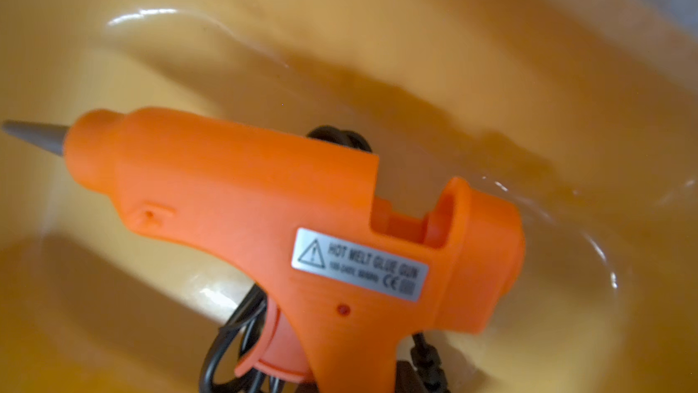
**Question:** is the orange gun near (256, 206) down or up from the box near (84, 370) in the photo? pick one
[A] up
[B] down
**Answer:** [A]

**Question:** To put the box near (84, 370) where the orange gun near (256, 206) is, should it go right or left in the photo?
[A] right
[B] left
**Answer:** [A]

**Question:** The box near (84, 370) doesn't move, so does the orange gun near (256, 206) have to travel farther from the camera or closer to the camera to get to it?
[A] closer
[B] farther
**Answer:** [B]

